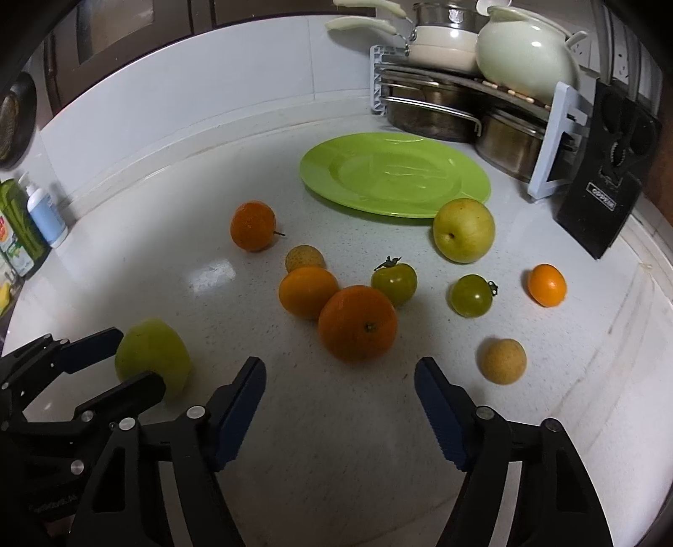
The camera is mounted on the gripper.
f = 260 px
The large orange at <358, 323> to the spot at <476, 95>, how far (cm)? Tell me briefly.
Around 44.2 cm.

The spot at <431, 90> to the spot at <314, 458>, how far (cm)? Tell me briefly.
Around 48.1 cm.

The spot at <288, 414> to the spot at <552, 229>, how far (cm)? Tell me briefly.
Around 33.2 cm.

The spot at <138, 200> to the spot at <398, 449>, how far (cm)? Tell me briefly.
Around 47.6 cm.

Depth-wise, which is further back, the spot at <476, 95> or the large orange at <358, 323>? Tell me briefly.
The spot at <476, 95> is more distant.

Is the spot at <138, 200> farther from the camera than the spot at <398, 449>, or is it the other way around? Tell me briefly.
The spot at <138, 200> is more distant.

